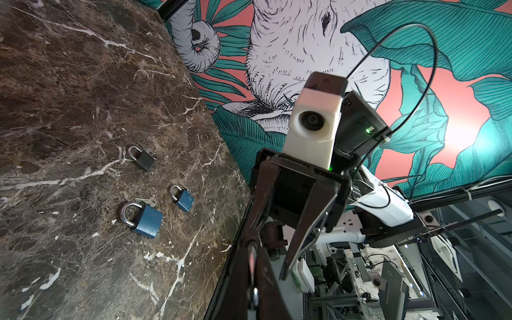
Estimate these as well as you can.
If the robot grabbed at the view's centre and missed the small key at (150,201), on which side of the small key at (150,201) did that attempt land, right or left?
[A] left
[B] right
B
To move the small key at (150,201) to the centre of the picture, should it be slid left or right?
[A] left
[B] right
B
